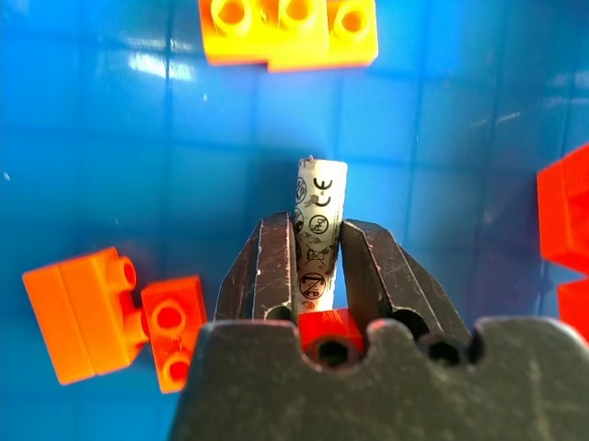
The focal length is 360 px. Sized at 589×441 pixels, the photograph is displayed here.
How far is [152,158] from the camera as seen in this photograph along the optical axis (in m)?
0.110

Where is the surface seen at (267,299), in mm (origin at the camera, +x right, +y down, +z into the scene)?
(-4, 15, 68)

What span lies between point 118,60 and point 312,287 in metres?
0.089

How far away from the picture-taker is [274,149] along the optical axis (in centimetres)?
11.2

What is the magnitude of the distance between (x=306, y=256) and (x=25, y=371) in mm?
93

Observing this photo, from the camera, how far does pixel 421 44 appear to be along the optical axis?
0.115 m

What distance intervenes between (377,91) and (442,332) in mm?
79

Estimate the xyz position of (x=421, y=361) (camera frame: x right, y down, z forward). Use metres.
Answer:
(0.019, 0.021, 0.053)

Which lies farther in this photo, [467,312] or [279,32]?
[467,312]

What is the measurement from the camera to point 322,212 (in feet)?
0.346

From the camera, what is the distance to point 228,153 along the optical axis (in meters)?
0.111

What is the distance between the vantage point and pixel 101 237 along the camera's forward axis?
11.0 centimetres

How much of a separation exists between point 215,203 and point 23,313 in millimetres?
67

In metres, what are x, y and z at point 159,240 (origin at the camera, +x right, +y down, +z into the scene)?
(-0.040, 0.006, 0.111)

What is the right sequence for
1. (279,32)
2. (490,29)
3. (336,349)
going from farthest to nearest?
(490,29) → (279,32) → (336,349)

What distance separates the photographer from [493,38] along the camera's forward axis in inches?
4.65

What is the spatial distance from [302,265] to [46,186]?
0.080 metres

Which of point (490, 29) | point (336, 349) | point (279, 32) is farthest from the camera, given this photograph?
point (490, 29)

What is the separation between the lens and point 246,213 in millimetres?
112

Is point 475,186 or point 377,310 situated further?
point 475,186

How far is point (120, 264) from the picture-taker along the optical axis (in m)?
0.103

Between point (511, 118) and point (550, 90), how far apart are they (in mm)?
18

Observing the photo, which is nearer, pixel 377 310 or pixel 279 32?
pixel 377 310
